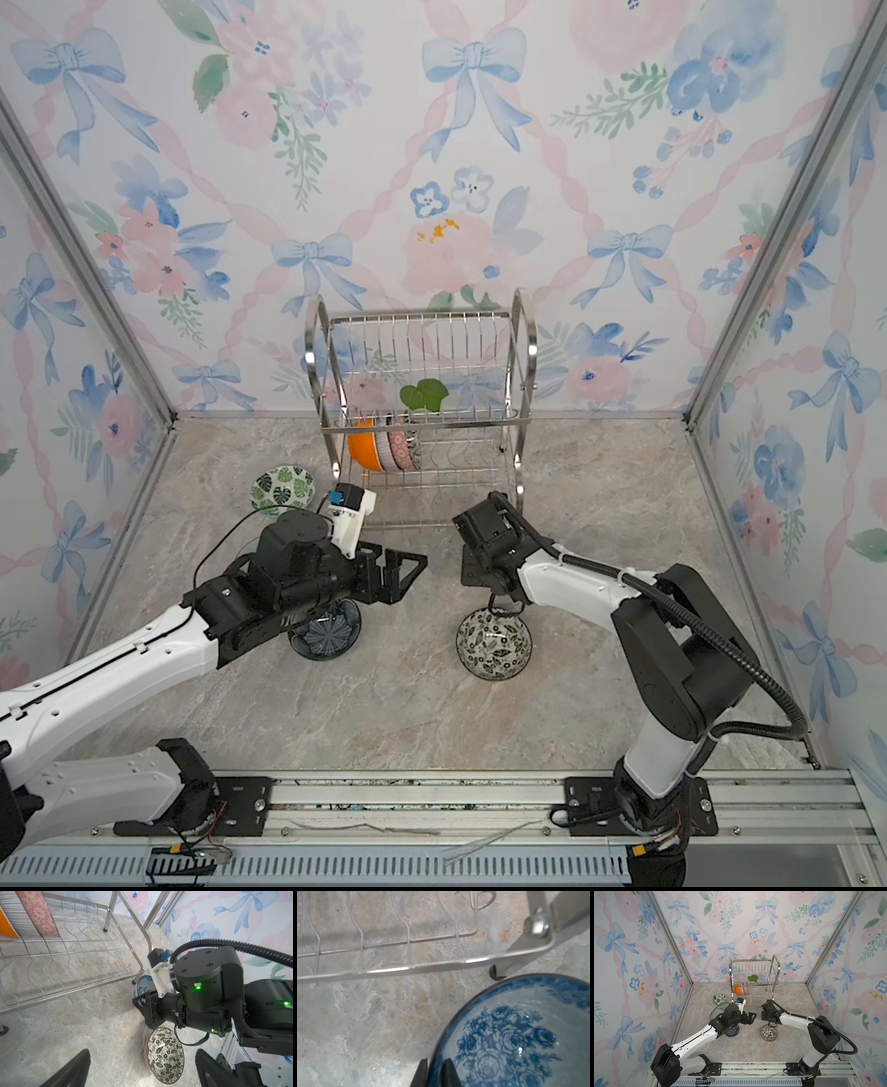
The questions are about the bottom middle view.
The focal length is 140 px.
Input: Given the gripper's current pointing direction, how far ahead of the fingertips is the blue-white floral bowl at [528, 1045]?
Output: 13 millimeters.
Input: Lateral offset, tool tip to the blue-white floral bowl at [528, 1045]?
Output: Right 71 millimeters.
